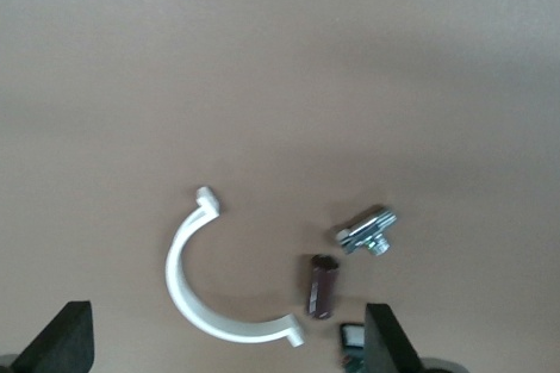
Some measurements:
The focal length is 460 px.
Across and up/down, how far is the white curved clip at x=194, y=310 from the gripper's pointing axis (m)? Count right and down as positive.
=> (-0.057, 0.132)
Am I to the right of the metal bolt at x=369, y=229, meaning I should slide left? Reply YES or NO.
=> NO
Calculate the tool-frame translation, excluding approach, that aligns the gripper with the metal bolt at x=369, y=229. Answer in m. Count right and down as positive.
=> (0.121, 0.038)
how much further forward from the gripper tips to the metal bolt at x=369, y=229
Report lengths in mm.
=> 290
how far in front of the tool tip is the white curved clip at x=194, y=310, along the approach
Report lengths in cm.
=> 31.5
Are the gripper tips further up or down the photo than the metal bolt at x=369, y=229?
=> down
